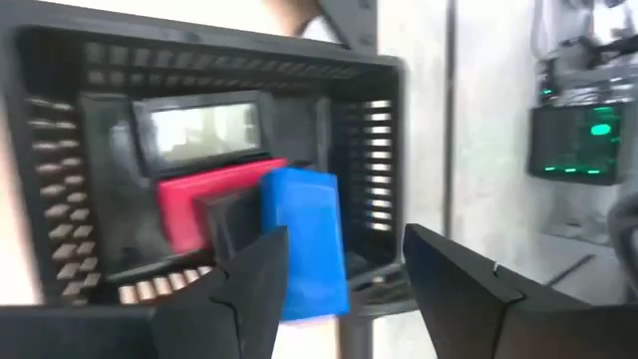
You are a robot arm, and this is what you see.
**Gripper aimed at the black basket at pixel (60, 150), within 4.2 cm?
A) Yes B) No**
B)

**does the blue block at pixel (303, 239) fall within 6 cm of gripper tips
A) Yes B) No**
A)

**How far ahead of the fingertips, along the approach axis, is the black basket at pixel (60, 150)? Round it.**
1 cm

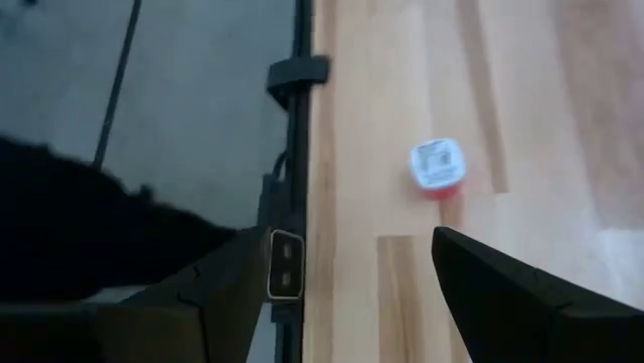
**does the dark frame rail at pixel (298, 151) fall within 41 cm of gripper tips
A) No B) Yes**
B)

